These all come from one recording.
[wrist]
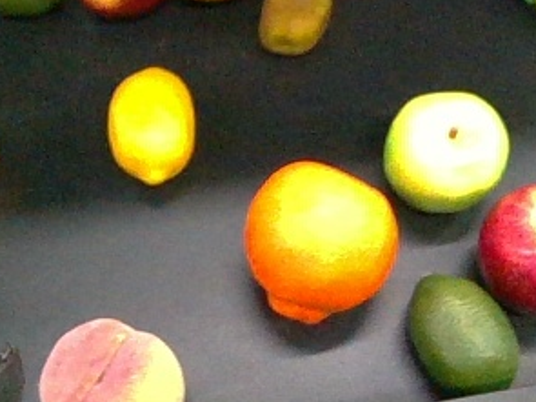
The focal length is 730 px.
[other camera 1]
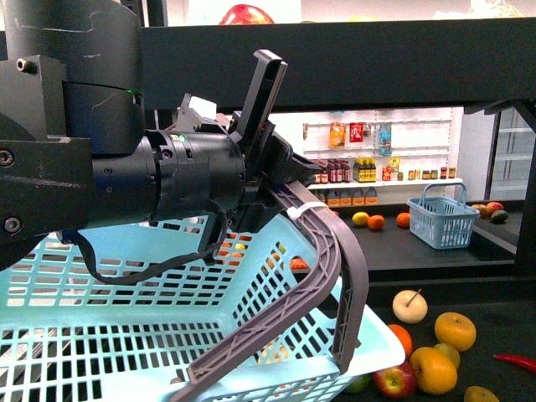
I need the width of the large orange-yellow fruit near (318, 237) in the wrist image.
9.6cm
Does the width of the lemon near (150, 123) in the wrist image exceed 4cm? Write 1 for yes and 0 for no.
1
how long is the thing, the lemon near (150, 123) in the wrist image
8.9cm
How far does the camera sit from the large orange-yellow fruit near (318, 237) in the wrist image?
42.4cm
